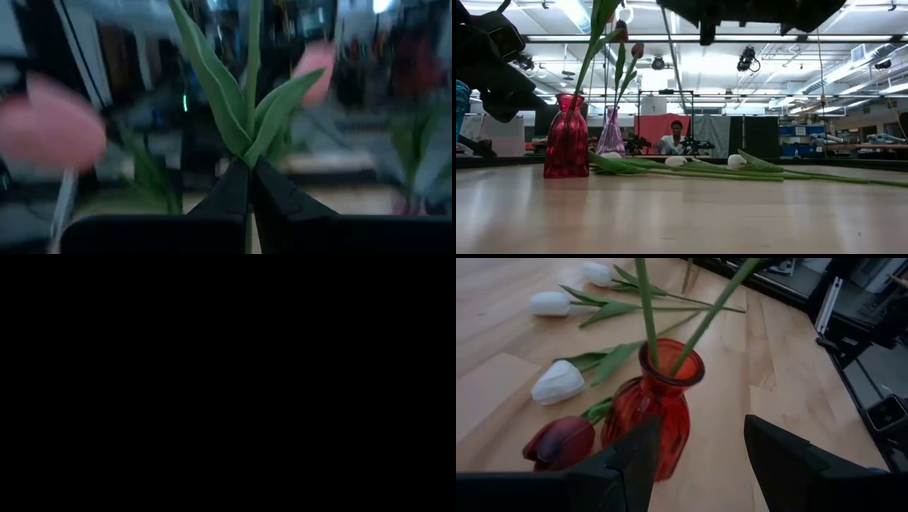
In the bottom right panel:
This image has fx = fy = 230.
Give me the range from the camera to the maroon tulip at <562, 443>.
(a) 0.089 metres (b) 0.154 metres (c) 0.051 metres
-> (b)
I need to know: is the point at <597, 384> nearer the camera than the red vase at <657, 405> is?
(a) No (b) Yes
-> (a)
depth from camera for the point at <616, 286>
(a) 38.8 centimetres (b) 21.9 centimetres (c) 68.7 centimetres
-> (a)
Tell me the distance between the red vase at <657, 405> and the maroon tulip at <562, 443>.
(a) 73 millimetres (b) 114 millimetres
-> (a)
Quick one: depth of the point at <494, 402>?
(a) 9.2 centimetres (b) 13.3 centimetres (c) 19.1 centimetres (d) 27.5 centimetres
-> (c)
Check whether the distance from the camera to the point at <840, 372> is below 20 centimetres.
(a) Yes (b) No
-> (b)
